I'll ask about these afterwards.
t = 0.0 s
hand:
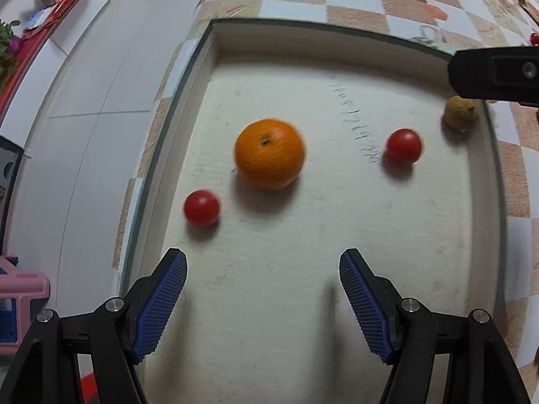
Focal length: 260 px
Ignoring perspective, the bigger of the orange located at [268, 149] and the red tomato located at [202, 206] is the orange.
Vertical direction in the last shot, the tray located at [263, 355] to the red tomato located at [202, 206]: up.
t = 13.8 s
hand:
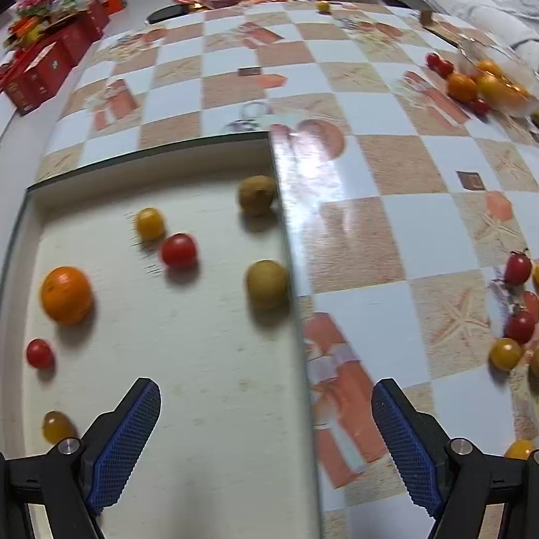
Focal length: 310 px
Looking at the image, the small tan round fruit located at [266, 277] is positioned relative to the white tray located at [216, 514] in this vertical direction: up.
